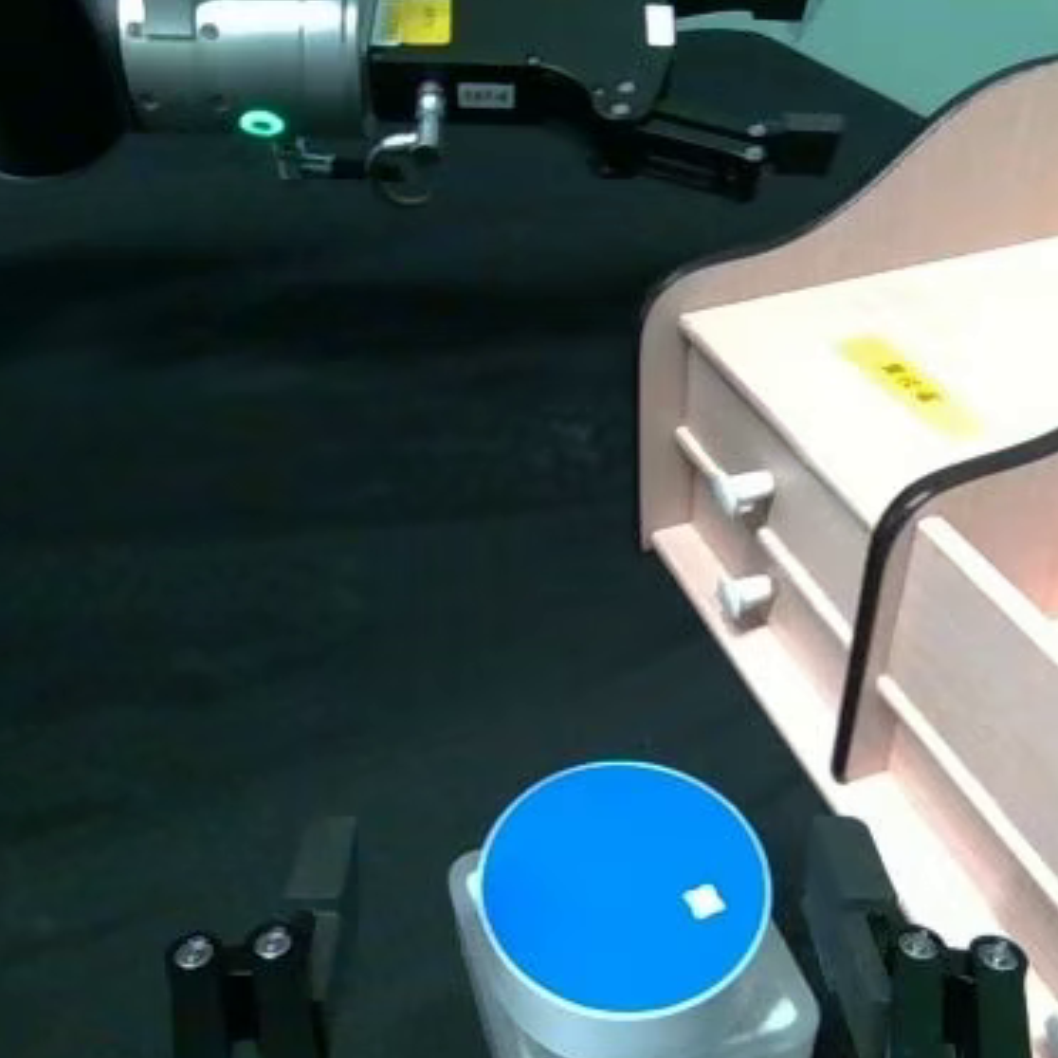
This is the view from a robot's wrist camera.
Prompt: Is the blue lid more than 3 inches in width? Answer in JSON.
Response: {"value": false}

